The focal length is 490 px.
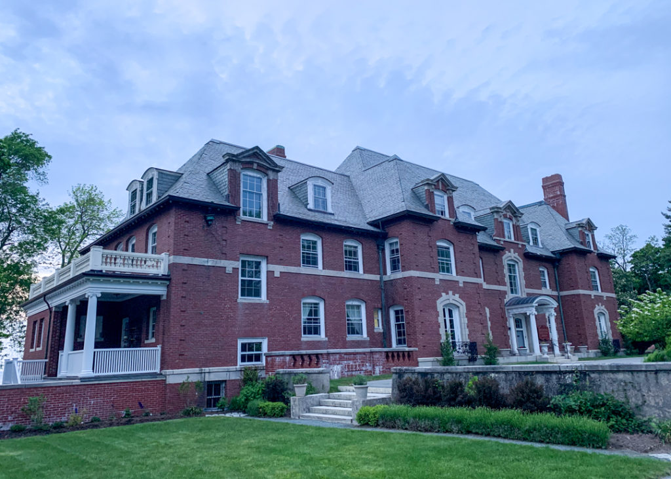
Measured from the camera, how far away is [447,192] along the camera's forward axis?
2756 centimetres

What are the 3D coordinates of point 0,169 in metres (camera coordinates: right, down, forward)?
(-19.69, -4.12, 28.70)

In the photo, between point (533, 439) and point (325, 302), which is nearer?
point (533, 439)

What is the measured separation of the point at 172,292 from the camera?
18688mm

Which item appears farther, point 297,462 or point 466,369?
point 466,369

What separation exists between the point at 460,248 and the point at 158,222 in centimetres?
1602

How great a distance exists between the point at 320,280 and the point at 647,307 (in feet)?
47.6

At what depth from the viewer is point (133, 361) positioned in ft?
58.5

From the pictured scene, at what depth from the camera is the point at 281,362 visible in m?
18.4

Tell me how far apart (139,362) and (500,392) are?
12.9m

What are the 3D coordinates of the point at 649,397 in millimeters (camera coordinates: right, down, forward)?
(5943, 2987, 9242)

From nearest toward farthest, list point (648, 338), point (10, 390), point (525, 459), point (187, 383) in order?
point (525, 459)
point (10, 390)
point (187, 383)
point (648, 338)

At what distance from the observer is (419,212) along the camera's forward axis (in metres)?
25.1

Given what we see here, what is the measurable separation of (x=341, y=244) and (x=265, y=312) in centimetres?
577

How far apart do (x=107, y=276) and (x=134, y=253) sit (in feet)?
4.32

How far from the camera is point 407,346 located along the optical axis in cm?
2389

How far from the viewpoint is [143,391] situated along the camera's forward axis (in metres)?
17.0

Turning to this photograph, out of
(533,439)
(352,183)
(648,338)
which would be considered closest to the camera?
(533,439)

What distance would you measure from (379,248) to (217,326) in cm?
1022

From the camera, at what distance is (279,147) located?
29172mm

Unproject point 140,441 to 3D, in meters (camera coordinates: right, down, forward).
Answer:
(-4.47, 4.63, 11.21)

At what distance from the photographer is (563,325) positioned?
34812mm

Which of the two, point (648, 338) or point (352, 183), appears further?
point (352, 183)
